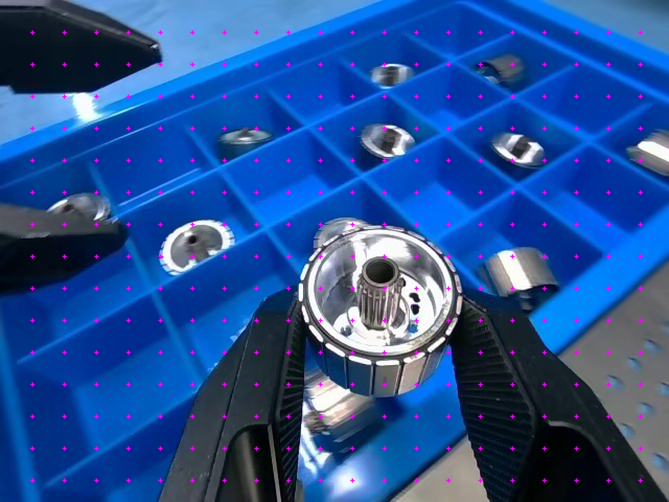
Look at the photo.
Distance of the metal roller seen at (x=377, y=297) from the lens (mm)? approx. 86 millimetres
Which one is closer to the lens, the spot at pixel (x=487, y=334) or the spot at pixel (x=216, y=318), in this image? the spot at pixel (x=487, y=334)
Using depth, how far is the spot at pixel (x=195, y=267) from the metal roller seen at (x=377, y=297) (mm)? approx. 110 millimetres
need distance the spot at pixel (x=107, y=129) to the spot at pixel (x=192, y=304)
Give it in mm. approx. 100 millimetres
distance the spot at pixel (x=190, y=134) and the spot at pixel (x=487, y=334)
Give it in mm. approx. 197 millimetres
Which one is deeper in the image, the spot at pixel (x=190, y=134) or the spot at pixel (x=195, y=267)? the spot at pixel (x=190, y=134)
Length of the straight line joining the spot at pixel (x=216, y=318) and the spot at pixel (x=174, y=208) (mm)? approx. 58 millimetres
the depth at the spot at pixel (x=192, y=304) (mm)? approx. 186 millimetres
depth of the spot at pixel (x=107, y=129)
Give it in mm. approx. 204 millimetres
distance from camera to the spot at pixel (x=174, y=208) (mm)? approx. 202 millimetres
